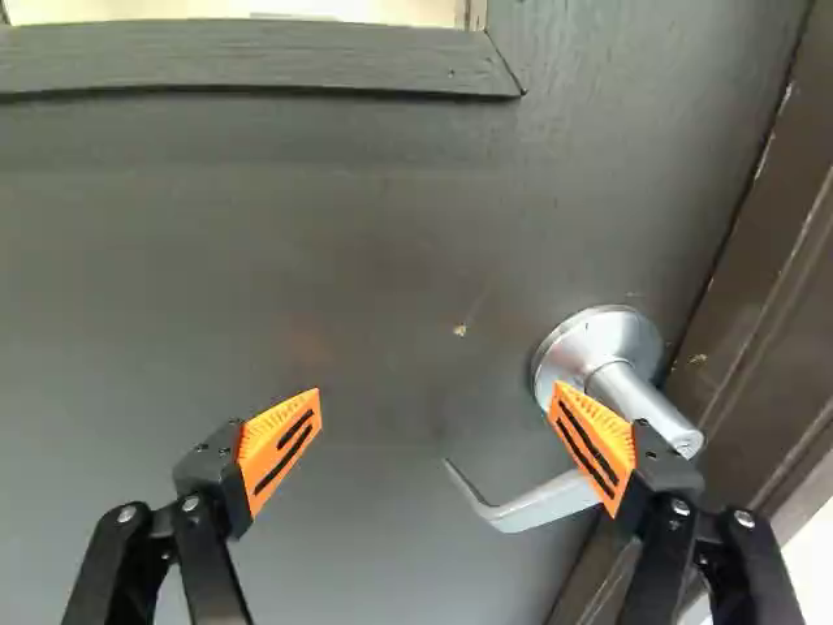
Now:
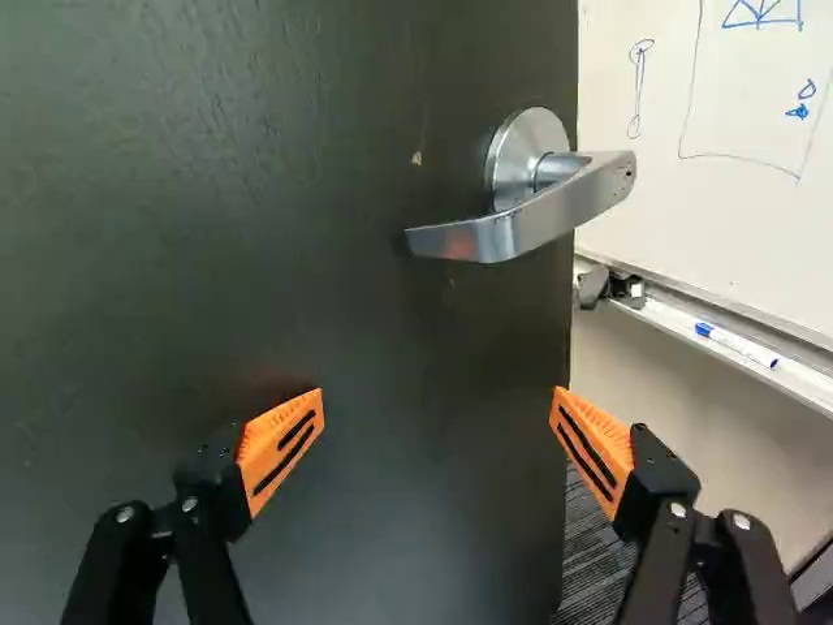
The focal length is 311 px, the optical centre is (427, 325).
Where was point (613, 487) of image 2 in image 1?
on the gripper
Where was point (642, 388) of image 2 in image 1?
hidden
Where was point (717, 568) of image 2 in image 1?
on the gripper
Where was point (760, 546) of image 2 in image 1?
on the gripper
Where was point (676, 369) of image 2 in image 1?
hidden
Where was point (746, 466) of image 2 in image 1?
hidden
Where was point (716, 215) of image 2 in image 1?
hidden
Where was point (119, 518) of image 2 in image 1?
on the gripper
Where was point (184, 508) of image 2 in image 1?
on the gripper
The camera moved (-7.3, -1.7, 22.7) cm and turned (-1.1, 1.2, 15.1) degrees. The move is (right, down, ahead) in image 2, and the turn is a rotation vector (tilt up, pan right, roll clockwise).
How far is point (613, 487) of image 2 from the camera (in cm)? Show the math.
Match in image 1: it moves with the camera, so can't triangulate
Depth ≈ 12.3 cm
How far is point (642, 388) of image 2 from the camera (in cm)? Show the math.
Match in image 1: hidden, so can't triangulate
Depth ≈ 87.7 cm
